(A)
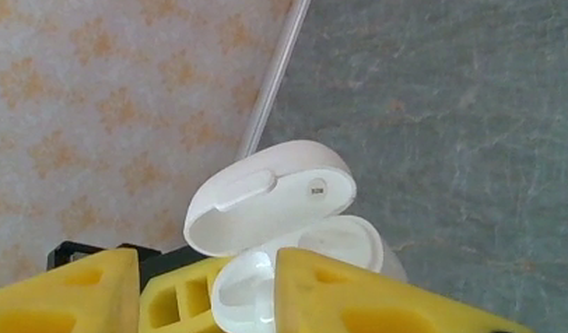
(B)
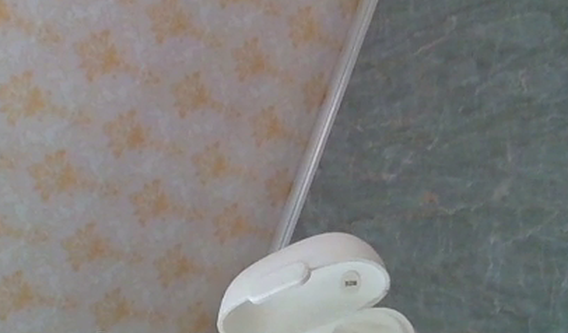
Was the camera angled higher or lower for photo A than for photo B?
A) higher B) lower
B

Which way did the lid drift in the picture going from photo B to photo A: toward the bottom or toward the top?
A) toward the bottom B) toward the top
B

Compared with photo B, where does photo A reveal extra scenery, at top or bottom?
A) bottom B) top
A

